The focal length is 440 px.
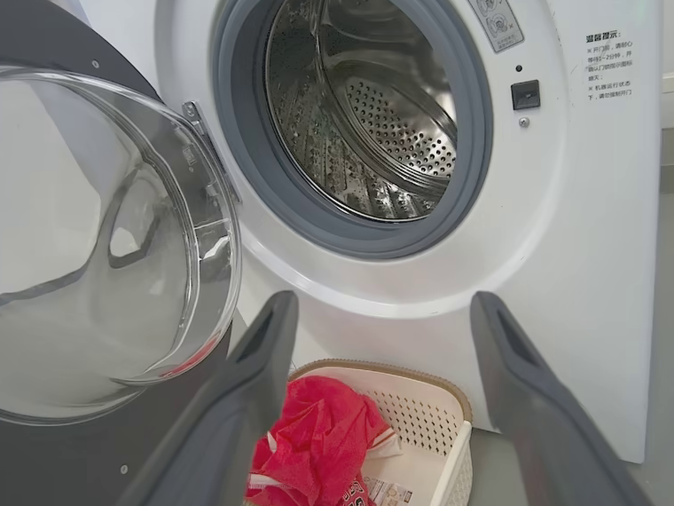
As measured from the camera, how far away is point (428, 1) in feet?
1.067

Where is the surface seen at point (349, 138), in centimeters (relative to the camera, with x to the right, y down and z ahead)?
(2.1, -19.8, 73.8)

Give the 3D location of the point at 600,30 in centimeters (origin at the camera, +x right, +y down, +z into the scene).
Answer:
(17.4, -14.7, 26.4)

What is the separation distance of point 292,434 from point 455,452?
0.208m

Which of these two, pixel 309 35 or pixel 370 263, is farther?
pixel 309 35

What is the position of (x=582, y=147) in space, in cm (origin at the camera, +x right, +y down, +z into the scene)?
(18.5, -7.9, 31.1)

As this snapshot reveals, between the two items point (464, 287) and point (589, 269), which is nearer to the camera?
point (589, 269)

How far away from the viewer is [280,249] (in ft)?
1.924

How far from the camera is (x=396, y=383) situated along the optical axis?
0.568 metres

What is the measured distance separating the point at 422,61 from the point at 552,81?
36.0cm

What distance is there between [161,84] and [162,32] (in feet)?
0.193

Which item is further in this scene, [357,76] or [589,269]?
[357,76]

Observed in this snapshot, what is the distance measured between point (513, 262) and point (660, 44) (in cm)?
21.3

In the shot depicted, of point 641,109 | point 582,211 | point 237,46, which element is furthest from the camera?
point 237,46

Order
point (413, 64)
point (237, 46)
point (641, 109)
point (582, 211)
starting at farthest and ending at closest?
point (413, 64) > point (237, 46) > point (582, 211) > point (641, 109)

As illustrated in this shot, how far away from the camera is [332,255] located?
549 millimetres

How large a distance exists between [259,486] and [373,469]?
0.562 ft

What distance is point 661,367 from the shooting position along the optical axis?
57.1 cm

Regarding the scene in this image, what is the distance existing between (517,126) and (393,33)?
37.5 centimetres

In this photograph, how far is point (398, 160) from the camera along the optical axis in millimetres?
744

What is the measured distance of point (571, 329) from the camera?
404mm

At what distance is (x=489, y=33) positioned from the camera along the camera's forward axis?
0.316 metres

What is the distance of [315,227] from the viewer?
0.539m
